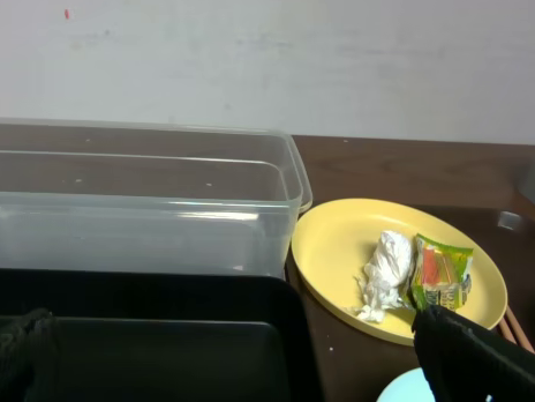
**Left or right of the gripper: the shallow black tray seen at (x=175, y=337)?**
Left.

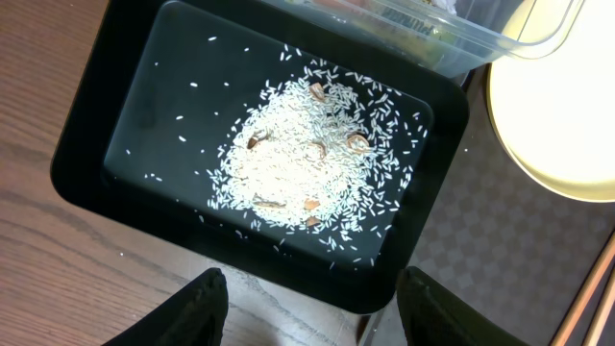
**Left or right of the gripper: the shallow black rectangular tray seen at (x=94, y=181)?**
Left.

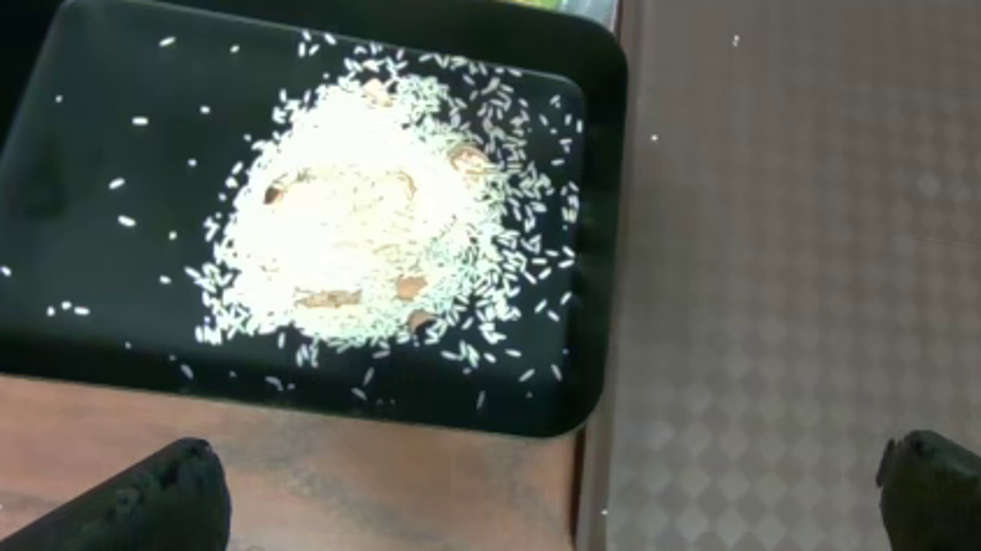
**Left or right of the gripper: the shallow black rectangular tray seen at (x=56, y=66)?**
Left.

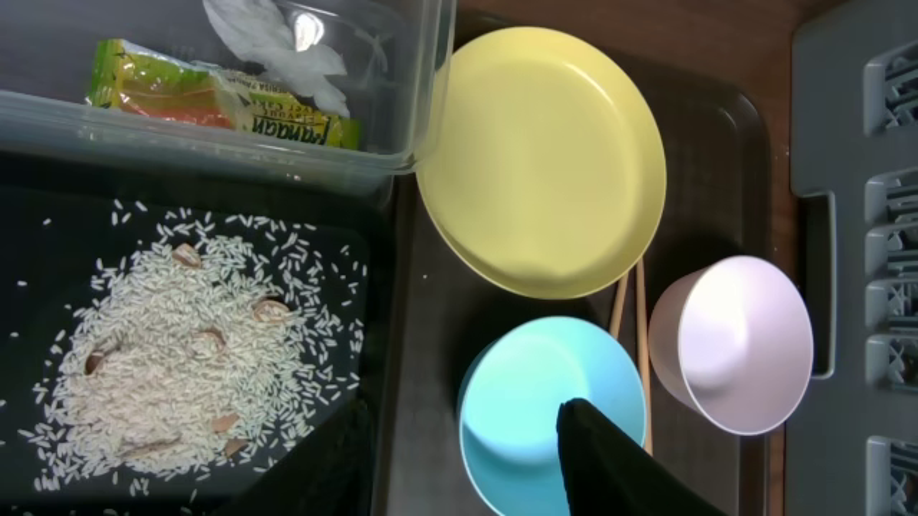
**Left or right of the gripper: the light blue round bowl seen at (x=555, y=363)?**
Right.

